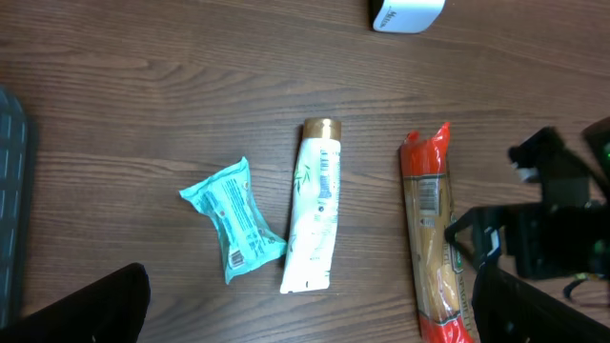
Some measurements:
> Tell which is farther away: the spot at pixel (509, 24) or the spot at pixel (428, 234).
spot at pixel (509, 24)
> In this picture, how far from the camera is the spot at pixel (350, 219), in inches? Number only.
16.4
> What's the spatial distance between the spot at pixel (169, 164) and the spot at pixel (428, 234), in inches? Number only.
13.1
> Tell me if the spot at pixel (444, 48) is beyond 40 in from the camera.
no
